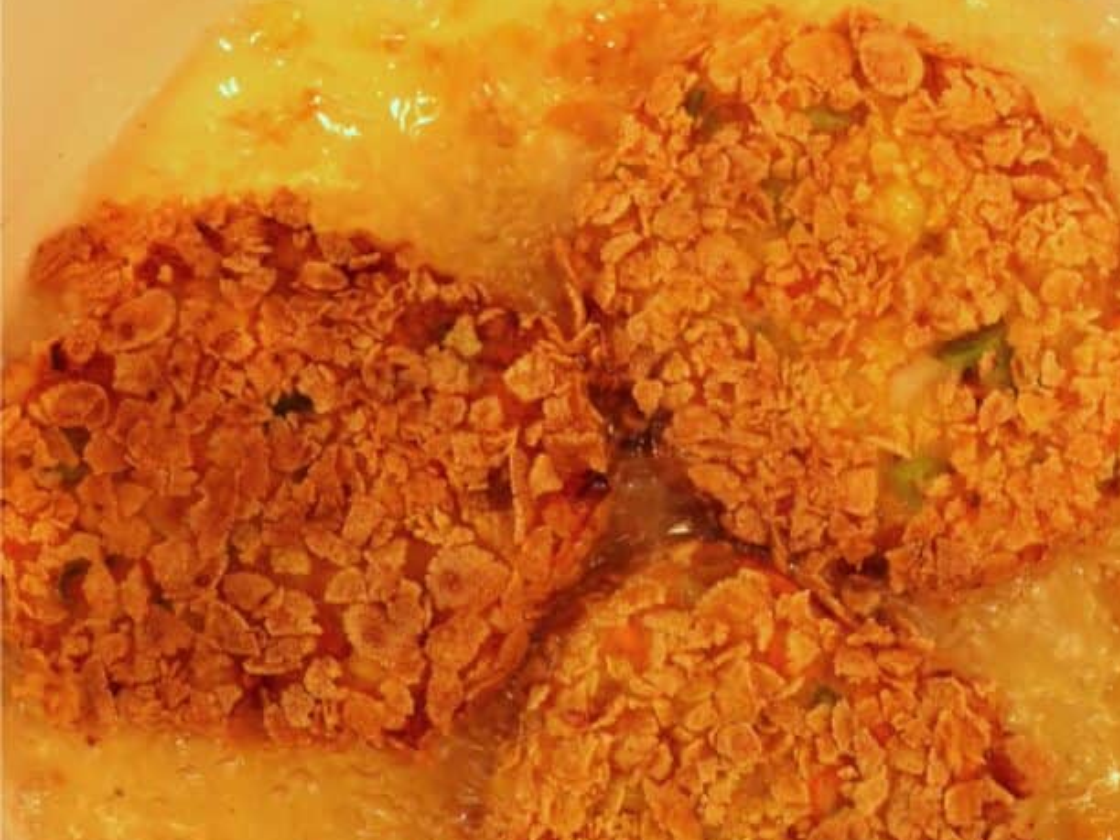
depth from camera for the mashed potato patty seen at (872, 301)
Roughly is fine. Say it as you would aloud. -> Thirty-six centimetres.
Taking depth into account, what's the distance between the mashed potato patty seen at (872, 301) and the surface at (659, 672)? Roughly is fine. Say it as you would aloud. -> Six centimetres.
Depth to the surface at (1018, 178), please. Roughly is fine. Say it as you would aloud. -> Thirty-six centimetres.
